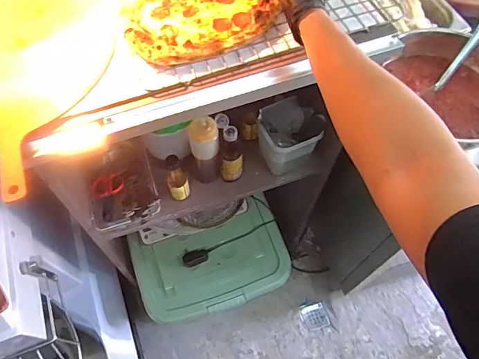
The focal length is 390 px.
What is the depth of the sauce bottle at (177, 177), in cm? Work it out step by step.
Edge pixels: (172, 154), (182, 201)
Real size ≈ 11.3 cm
Size in the image = √((182 - 172)² + (201 - 154)²) = 48 px
Depth = focal length · real size / size in the image = 390 · 11.3 / 48 = 91.8 cm
